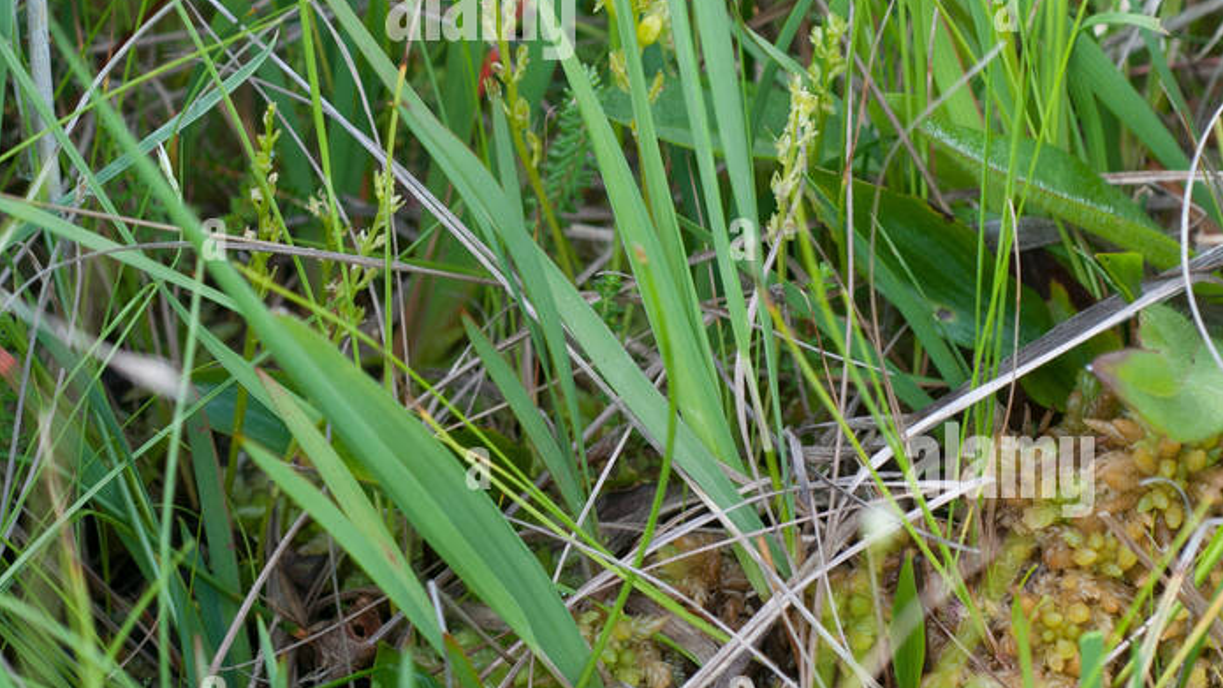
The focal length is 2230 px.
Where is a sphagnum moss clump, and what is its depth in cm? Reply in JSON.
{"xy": [1123, 611], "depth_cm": 38.9}
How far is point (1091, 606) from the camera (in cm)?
38.9
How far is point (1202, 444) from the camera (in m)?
0.40
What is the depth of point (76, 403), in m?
0.41
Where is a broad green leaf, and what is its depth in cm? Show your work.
Position in the image: (1046, 187)
Edges: (917, 125), (1179, 248)
Size in the image = √((1179 − 917)² + (248 − 125)²) = 289 px
True size ≈ 5.3 cm
Distance from the camera = focal length × true size / size in the image = 2230 × 5.3 / 289 = 40.9 cm
